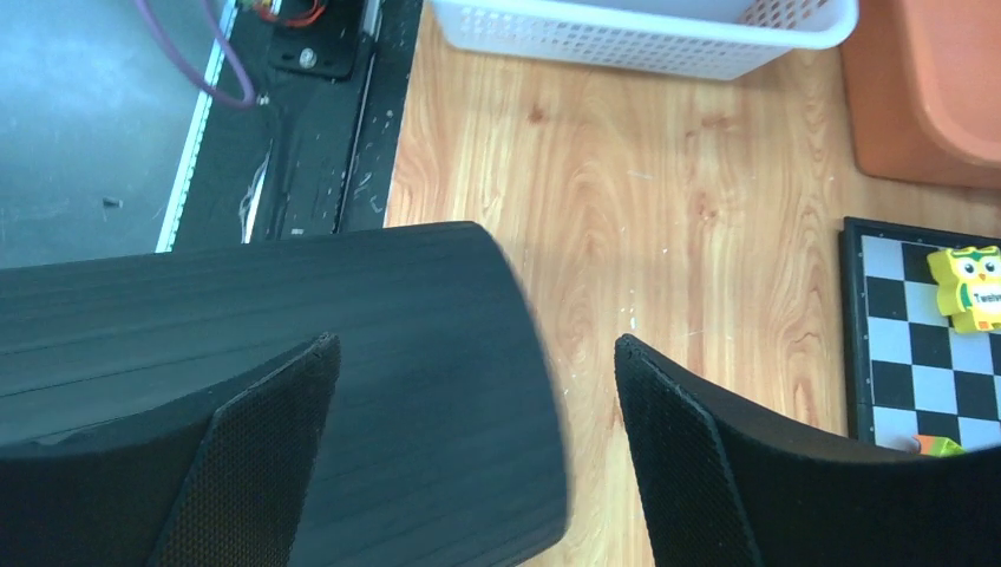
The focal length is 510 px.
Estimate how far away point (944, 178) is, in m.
0.441
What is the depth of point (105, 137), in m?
0.401
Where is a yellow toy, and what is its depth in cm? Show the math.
Pixel: (964, 268)
Edge pixels: (964, 248), (968, 332)
Size in the image = sqrt((968 - 964)**2 + (332 - 248)**2) = 84 px
True size ~ 6.9 cm
Distance = focal length * true size / size in the image = 510 * 6.9 / 84 = 41.9 cm
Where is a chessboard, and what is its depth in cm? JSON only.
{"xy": [922, 371], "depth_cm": 40.9}
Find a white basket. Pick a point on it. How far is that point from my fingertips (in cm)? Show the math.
Where the fingertips would meet: pixel (475, 347), depth ~ 14.9 cm
White basket: pixel (697, 38), depth ~ 35.9 cm
Ahead = object depth - fingertip depth = 35.9 - 14.9 = 21.0 cm
Right of the fingertips ~ 14.9 cm
Down from the fingertips ~ -19.2 cm
Total distance = sqrt(ahead**2 + right**2 + down**2) = sqrt(21.0**2 + 14.9**2 + (-19.2)**2) = 32.1 cm
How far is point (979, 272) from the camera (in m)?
0.414
